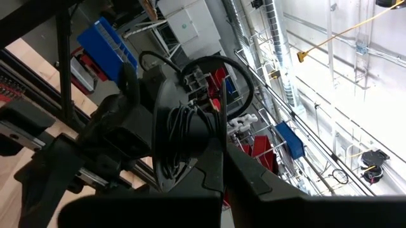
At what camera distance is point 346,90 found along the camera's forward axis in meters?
3.468

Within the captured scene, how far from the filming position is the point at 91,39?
5.686 feet

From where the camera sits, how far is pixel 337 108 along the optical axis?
3901 mm

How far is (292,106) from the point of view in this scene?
5.100 metres

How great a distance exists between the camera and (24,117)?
0.175 metres

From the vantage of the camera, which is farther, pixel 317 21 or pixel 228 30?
pixel 228 30

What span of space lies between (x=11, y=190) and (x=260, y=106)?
5.333 m

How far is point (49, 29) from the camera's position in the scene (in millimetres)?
1969

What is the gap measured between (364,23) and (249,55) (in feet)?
9.550

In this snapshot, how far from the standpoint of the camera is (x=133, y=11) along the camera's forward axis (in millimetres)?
2746

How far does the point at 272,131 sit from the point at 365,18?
1962 mm

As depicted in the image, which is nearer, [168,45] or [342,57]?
[342,57]

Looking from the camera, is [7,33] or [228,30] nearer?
[7,33]

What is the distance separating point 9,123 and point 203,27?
16.392 ft

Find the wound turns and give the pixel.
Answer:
(178, 134)

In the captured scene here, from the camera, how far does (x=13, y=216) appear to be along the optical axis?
0.366 meters

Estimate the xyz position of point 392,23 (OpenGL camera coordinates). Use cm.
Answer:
(205.2, 99.6, -222.0)

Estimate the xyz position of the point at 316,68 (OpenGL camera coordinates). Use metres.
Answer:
(2.179, 0.900, -3.959)
